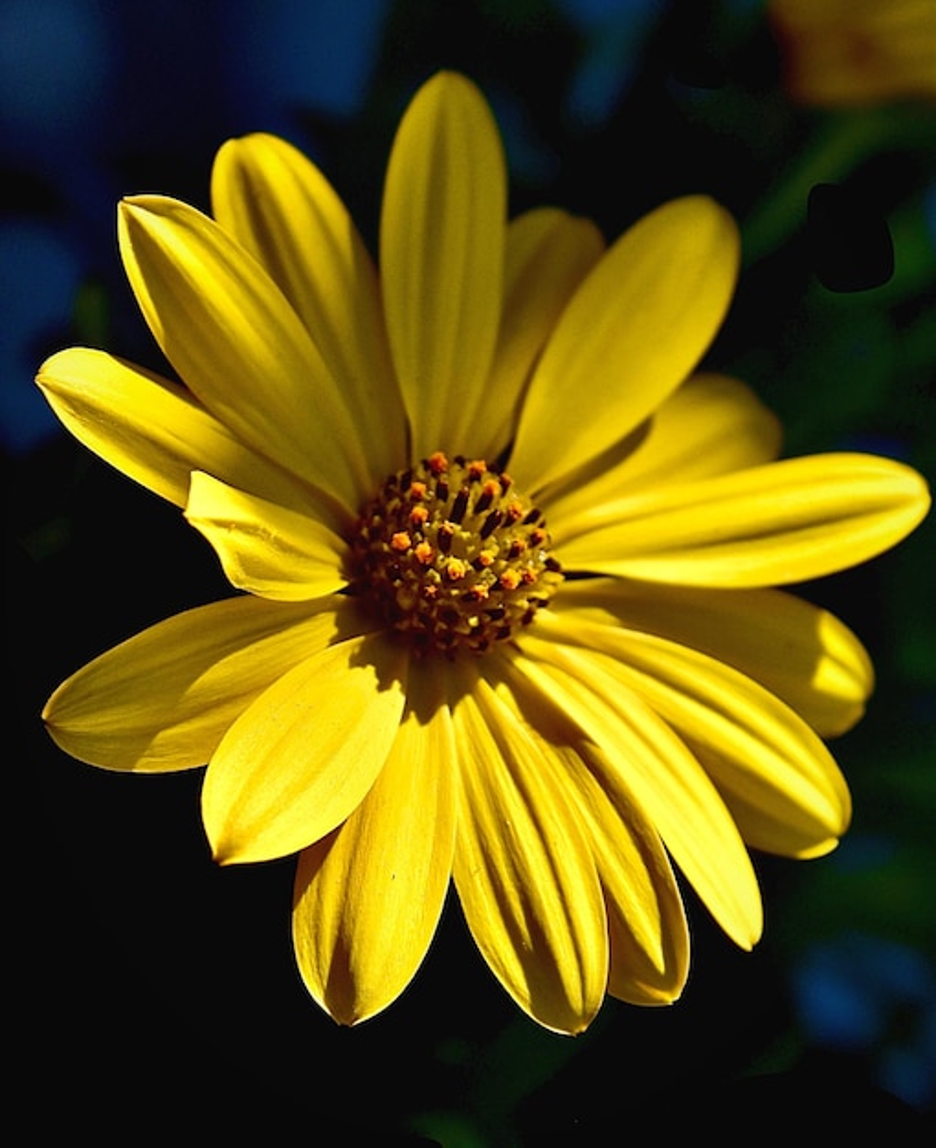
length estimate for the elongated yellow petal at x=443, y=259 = 0.9 inches
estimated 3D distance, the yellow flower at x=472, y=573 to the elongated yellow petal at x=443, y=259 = 0.8 inches
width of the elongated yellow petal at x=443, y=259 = 0.3 inches
